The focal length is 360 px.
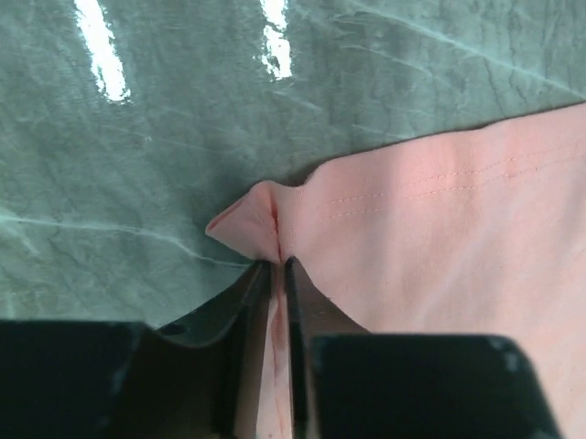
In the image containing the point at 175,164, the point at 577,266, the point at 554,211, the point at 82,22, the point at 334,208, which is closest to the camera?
the point at 82,22

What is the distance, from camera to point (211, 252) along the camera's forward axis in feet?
0.47

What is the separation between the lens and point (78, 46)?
0.11 m

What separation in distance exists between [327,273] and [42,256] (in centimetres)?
11.2

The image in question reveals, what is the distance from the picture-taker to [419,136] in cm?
14.1

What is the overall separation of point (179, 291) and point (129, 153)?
0.197 ft

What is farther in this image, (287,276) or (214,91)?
(287,276)

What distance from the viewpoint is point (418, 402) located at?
0.03 metres

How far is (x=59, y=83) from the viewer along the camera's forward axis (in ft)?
0.36

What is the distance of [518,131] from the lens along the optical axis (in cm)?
14.9

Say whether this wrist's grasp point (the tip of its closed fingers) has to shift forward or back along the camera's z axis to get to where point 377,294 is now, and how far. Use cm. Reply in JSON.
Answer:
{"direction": "forward", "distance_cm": 2.2}

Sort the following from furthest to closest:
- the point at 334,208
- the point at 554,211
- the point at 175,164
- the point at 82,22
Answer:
the point at 554,211, the point at 334,208, the point at 175,164, the point at 82,22

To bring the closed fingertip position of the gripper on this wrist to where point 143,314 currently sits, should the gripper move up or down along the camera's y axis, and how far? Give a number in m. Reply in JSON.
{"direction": "down", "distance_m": 0.021}

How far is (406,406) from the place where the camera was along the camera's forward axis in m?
0.03

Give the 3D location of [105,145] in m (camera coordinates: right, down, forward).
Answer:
(-0.062, -0.025, 0.119)

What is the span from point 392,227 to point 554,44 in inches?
3.66

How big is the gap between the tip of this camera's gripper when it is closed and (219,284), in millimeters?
26

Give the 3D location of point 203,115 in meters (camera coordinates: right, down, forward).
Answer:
(-0.030, -0.036, 0.121)

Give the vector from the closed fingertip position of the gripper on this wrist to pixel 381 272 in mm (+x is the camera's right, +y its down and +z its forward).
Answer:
(47, 6, 17)

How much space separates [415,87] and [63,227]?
13.8cm

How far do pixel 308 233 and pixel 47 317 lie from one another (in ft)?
0.36

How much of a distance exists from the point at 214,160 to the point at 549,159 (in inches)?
5.76

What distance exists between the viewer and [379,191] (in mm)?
148

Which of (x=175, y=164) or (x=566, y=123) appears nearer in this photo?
(x=175, y=164)

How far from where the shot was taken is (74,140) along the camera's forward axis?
11.7 cm

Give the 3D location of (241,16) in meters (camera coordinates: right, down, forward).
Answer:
(-0.016, -0.064, 0.111)

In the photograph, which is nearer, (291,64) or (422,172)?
(291,64)
